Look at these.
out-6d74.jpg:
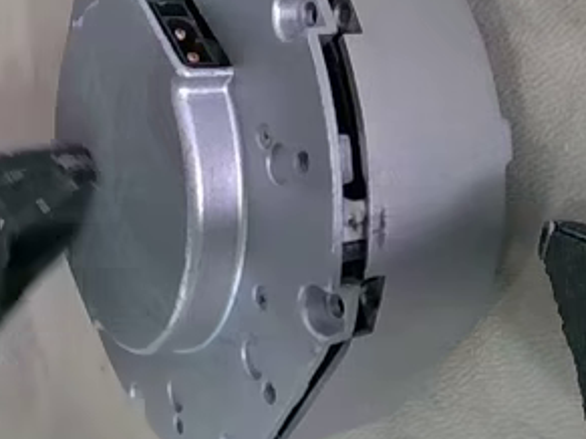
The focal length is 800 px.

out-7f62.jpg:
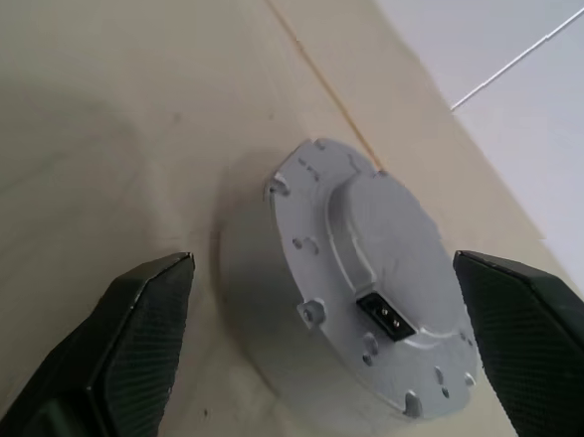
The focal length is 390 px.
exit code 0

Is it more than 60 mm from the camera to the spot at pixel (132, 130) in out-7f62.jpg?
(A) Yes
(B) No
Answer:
(A)
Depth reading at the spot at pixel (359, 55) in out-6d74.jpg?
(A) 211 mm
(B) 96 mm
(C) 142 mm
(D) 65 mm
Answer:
(B)
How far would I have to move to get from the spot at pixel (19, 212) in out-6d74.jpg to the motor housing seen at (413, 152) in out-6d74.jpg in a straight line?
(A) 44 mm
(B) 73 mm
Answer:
(B)
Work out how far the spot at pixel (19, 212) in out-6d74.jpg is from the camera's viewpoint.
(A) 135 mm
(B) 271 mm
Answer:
(A)
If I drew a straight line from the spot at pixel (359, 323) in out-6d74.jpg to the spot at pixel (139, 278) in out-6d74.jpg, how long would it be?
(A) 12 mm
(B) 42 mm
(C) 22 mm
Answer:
(B)
